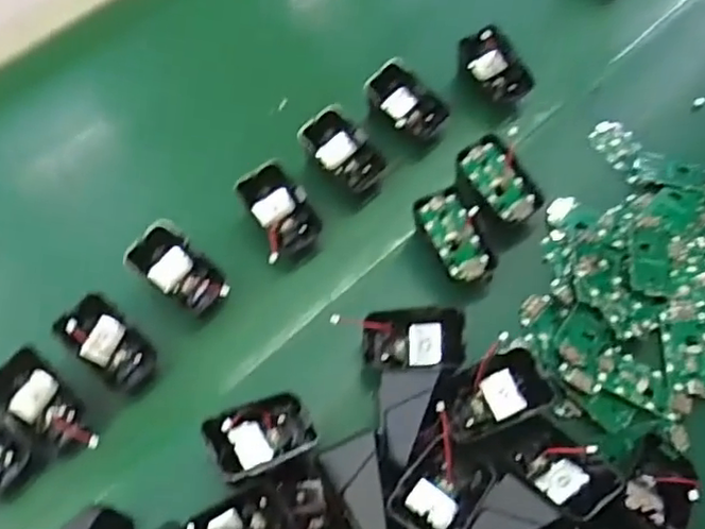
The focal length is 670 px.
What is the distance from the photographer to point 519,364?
0.443 meters

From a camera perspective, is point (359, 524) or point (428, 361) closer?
point (359, 524)

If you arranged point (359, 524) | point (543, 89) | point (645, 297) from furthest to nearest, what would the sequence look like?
point (543, 89) > point (645, 297) > point (359, 524)

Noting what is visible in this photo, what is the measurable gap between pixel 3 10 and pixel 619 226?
0.623m

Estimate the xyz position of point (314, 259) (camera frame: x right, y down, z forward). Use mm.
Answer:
(-30, -4, 524)

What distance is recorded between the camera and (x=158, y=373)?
46.8 cm

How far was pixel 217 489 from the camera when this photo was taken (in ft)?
1.385

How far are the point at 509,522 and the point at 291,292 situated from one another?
0.225 metres

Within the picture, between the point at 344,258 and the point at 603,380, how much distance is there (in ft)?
0.670

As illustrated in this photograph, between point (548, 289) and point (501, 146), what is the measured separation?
11.4 centimetres

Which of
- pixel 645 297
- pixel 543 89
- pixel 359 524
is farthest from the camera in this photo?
pixel 543 89

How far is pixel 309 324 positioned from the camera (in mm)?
501

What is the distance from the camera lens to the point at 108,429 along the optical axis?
0.449m

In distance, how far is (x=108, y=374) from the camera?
455 millimetres

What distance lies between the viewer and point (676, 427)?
45.1 cm

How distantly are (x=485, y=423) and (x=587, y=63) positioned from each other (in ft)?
1.435

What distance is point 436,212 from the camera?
19.50 inches

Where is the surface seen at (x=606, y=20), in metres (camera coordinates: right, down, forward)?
(0.254, -0.244, 0.698)

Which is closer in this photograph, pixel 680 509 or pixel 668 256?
pixel 680 509

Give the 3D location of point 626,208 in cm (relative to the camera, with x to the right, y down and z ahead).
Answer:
(20.9, -4.2, 52.9)

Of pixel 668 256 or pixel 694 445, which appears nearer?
pixel 694 445

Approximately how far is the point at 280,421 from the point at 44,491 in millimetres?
168

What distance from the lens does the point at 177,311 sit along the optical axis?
489mm
